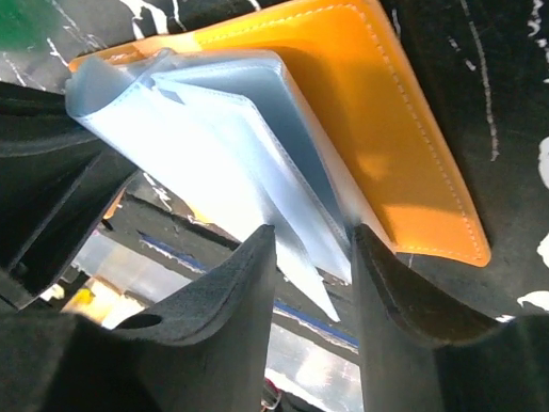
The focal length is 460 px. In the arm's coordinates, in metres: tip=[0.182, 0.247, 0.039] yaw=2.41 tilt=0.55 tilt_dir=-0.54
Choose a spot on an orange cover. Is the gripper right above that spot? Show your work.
Orange cover: pixel (399, 124)
Going straight down, the gripper lands at: (312, 229)
Error right in the image ≈ 0.014 m
Error up in the image ≈ 0.042 m
Image right, in the arm's axes = (cos(yaw), sin(yaw)) = (cos(2.41), sin(2.41)) = (-0.744, 0.668)
Image up, in the arm's axes = (-sin(yaw), cos(yaw)) = (-0.668, -0.744)
Move = error right × image right + error up × image up = 0.014 × (-0.744, 0.668) + 0.042 × (-0.668, -0.744) = (-0.038, -0.022) m
Goal = tip + move = (0.182, 0.247) + (-0.038, -0.022) = (0.144, 0.225) m
Length of the move = √((-0.038)² + (-0.022)²) = 0.044 m
Lined up (within 0.02 m)? 0.044 ≥ 0.02, so no
